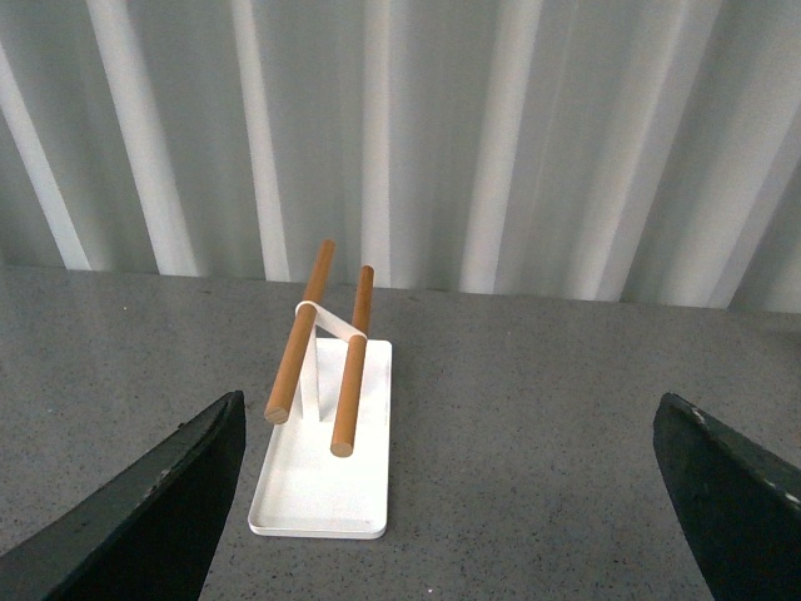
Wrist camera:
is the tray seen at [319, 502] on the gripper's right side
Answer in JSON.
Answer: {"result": false}
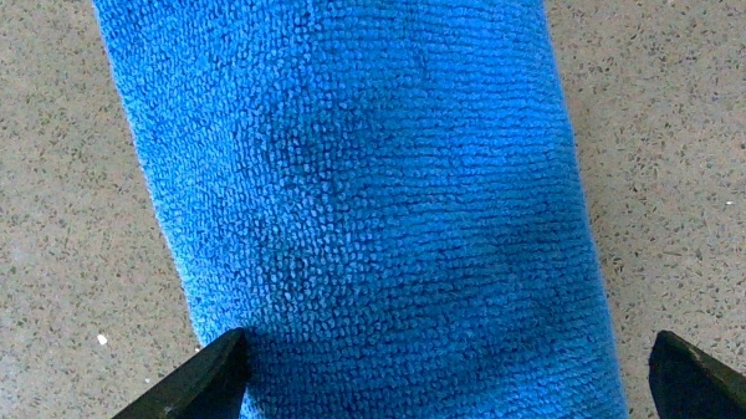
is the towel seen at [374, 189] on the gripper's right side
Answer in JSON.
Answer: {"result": false}
